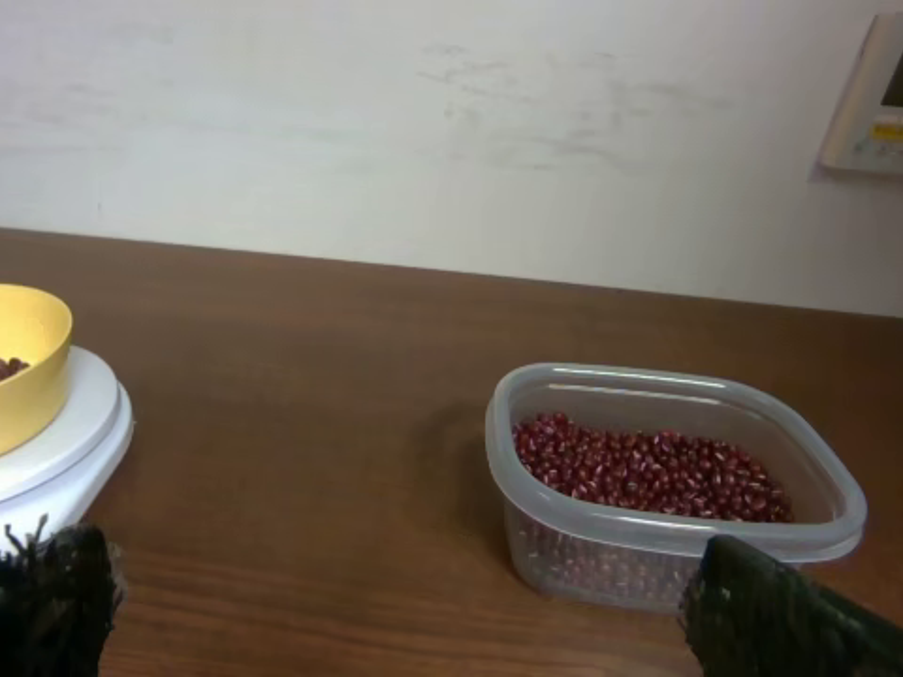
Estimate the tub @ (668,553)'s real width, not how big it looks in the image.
about 15.3 cm
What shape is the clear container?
It is a rectangle with rounded corners.
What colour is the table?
Dark brown
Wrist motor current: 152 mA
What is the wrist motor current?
The wrist motor current is 152 mA.
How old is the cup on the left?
The photo can't show how old the cup is.
